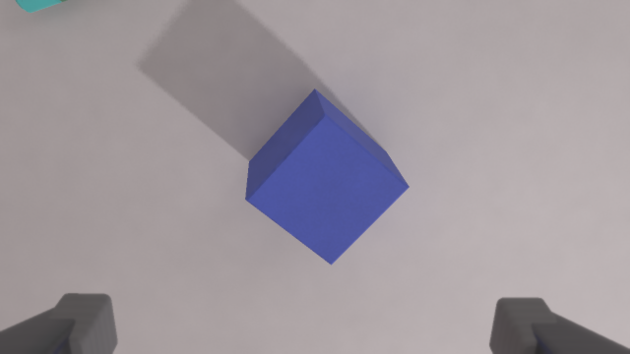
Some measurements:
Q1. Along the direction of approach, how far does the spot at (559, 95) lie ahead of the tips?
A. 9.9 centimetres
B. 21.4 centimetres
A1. A

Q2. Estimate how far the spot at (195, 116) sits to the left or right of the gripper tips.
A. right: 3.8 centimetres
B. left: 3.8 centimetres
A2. B

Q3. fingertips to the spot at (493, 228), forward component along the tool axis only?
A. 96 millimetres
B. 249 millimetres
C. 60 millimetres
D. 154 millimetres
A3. A

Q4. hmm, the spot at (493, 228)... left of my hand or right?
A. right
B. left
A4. A

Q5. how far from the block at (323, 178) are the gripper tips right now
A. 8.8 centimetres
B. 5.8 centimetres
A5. B

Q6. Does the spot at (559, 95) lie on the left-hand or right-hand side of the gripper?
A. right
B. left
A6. A

